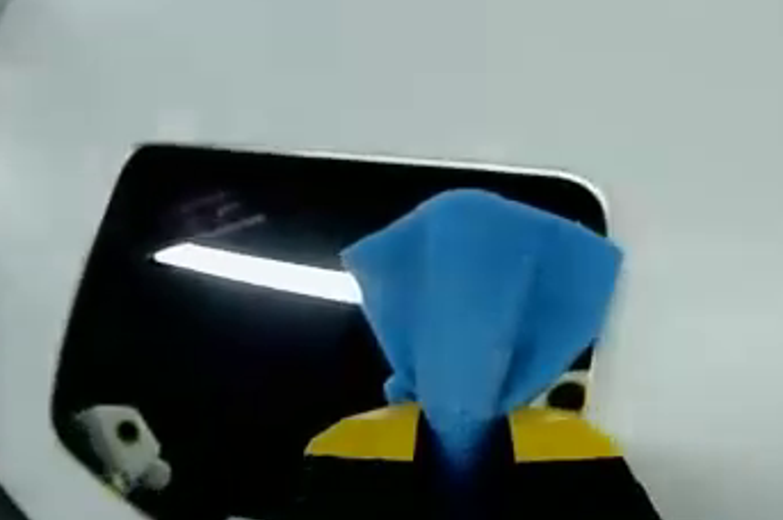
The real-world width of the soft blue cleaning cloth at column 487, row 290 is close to 0.05 m.
